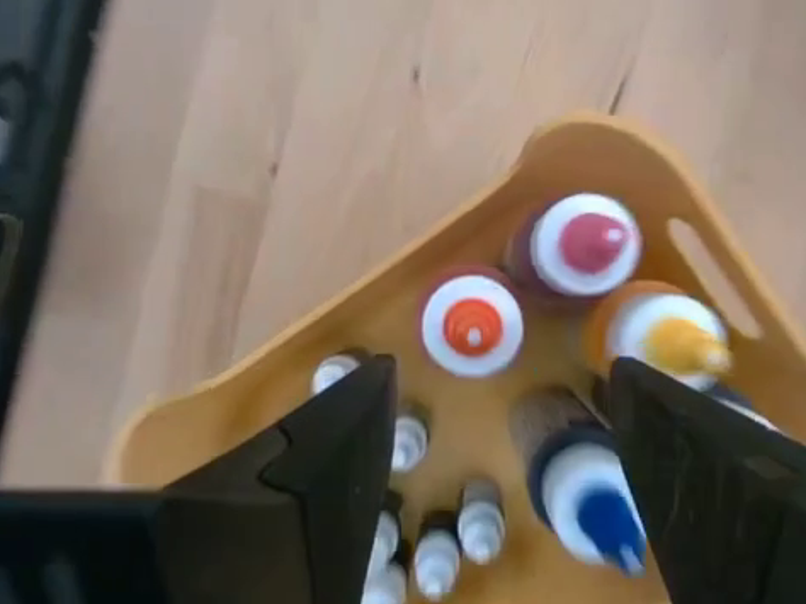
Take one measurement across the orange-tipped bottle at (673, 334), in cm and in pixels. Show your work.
Actual span ≈ 3.7 cm
Edges: (587, 322), (727, 342)
Span in pixels = sqrt((727 - 587)^2 + (342 - 322)^2) = 141 px
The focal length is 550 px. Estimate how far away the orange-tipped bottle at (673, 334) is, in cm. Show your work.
Depth = focal length * actual span / span in pixels = 550 * 3.7 / 141 = 14.4 cm
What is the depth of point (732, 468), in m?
0.07
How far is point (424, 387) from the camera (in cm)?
23.7
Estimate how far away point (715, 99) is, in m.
0.23
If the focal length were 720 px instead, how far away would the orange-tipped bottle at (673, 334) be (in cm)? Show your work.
Depth = focal length * actual span / span in pixels = 720 * 3.7 / 141 = 18.9 cm
